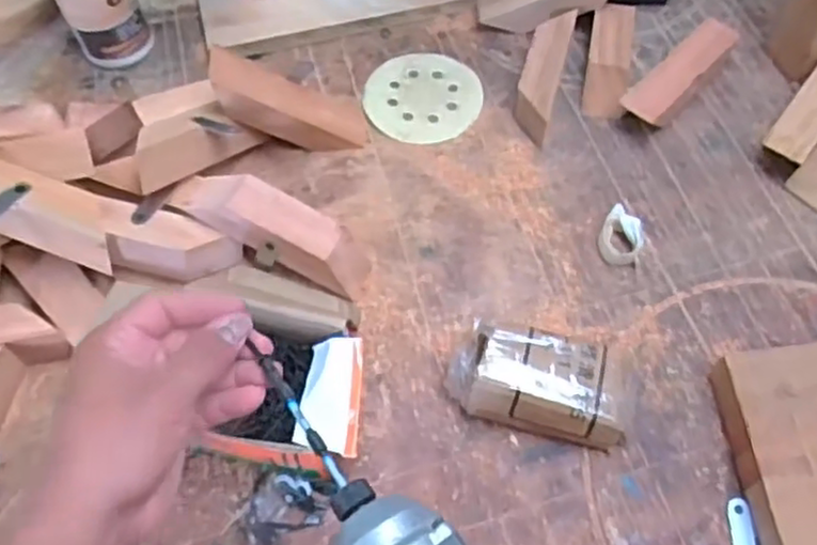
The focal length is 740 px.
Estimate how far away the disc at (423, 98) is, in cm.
76.6
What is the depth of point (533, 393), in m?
0.552
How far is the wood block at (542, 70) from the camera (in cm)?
76.0
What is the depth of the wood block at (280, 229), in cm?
63.0
